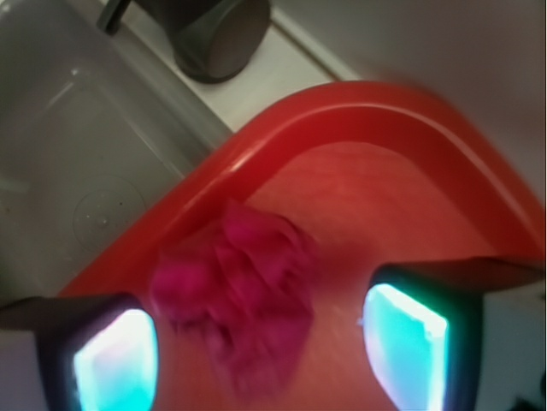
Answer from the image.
Q: Find the distance between the spot at (130, 263) and the spot at (381, 211).
a. 4.0 centimetres
b. 8.7 centimetres
A: b.
Q: How far would I have to move to get from the spot at (445, 111) to the spot at (402, 200) in a straight line?
a. 8.8 centimetres
b. 5.4 centimetres
c. 3.3 centimetres
d. 14.2 centimetres
A: c.
Q: what depth is the spot at (402, 200) at
a. 14.4 centimetres
b. 10.1 centimetres
A: b.
Q: Say the depth of the spot at (381, 211).
a. 10.2 centimetres
b. 16.4 centimetres
c. 26.5 centimetres
d. 6.3 centimetres
A: a.
Q: Give me the depth of the spot at (277, 168).
a. 10.2 centimetres
b. 6.2 centimetres
A: a.
Q: The spot at (356, 191) vs the spot at (46, 147): is the first one nearer the camera?
a. No
b. Yes
A: b.
Q: Say whether the spot at (130, 263) is located less than 4.1 centimetres from the camera that shot this.
a. No
b. Yes
A: a.
